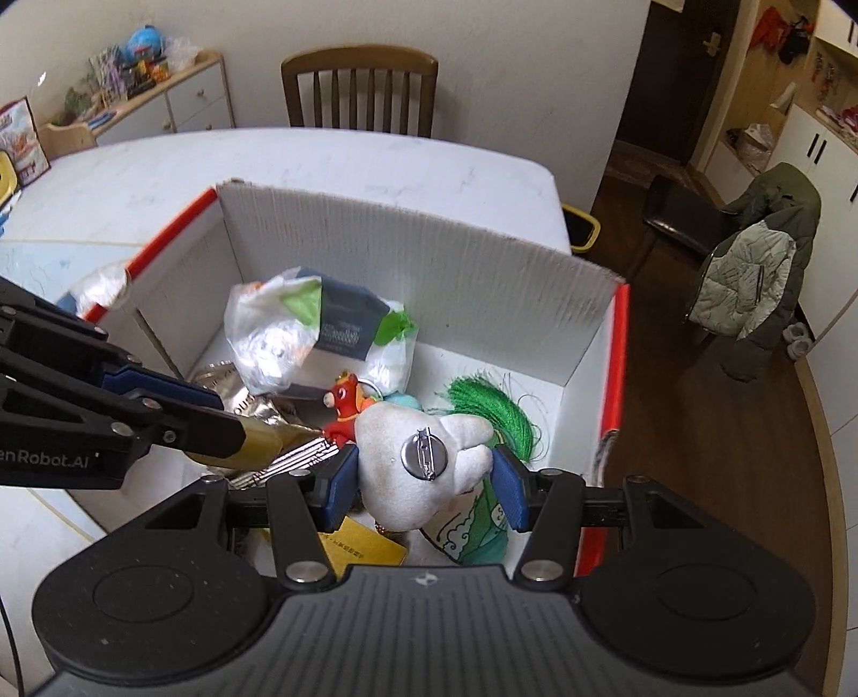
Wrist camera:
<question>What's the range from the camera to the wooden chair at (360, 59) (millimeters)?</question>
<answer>858mm</answer>
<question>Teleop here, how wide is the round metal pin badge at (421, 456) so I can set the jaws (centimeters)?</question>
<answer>1.7cm</answer>
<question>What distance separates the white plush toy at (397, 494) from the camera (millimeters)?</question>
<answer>132mm</answer>
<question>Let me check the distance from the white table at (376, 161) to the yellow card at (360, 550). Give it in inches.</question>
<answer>17.7in</answer>
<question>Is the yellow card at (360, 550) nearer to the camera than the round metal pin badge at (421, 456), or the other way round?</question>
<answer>The round metal pin badge</answer>
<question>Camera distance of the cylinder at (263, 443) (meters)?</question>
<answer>0.172m</answer>
